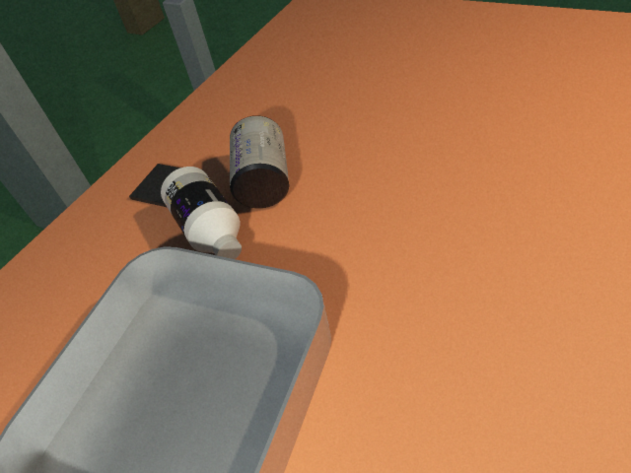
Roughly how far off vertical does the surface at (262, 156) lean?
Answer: 71 deg.
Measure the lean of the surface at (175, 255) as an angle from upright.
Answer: 0 deg.
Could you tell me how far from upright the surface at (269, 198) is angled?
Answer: 0 deg.
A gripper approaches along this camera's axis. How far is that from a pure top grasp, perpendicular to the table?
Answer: 43 deg.
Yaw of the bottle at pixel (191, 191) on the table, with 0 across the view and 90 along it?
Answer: 58 deg.
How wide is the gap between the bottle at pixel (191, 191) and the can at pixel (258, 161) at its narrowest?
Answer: 0.4 inches.
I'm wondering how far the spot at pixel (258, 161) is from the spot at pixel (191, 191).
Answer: 3.5 inches.
